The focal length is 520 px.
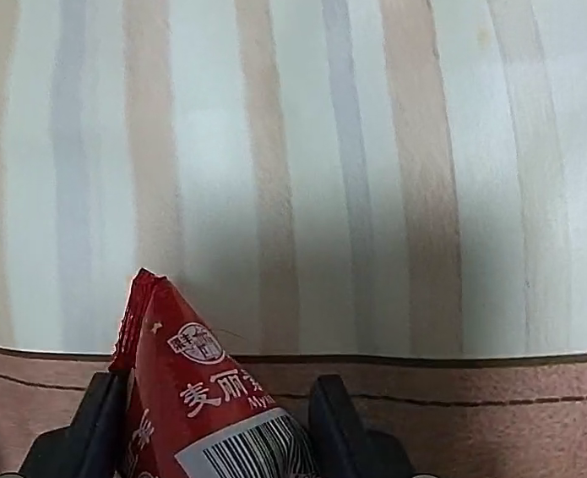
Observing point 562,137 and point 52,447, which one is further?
point 562,137

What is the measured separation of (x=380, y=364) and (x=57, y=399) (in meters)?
0.11

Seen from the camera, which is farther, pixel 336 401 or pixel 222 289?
pixel 222 289

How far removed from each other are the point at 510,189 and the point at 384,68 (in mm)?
47

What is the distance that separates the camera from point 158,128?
0.510 feet

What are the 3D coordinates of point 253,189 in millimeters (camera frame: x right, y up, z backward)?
(-11, 14, -145)

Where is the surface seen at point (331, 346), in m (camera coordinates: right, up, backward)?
(0.011, -0.029, -0.141)

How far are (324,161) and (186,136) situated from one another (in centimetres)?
4.3

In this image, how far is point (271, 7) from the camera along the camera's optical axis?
14.7 cm

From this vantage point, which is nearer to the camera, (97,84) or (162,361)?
(162,361)

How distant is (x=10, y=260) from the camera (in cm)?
17.0

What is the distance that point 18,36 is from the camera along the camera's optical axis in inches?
7.00

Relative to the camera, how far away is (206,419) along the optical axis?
3.68 inches

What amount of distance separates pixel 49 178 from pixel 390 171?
11.5 cm

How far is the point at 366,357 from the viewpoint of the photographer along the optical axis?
139 millimetres

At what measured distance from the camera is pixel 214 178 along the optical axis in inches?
5.85

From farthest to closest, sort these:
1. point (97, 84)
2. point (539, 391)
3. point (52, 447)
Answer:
point (97, 84), point (539, 391), point (52, 447)

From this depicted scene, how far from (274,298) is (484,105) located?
7.8 cm

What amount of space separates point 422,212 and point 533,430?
0.217 feet

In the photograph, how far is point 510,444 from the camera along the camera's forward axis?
0.13 meters

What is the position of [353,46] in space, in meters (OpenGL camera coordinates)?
(0.018, 0.054, -0.139)

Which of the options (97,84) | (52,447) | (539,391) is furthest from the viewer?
(97,84)

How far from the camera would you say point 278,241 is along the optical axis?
0.470 feet
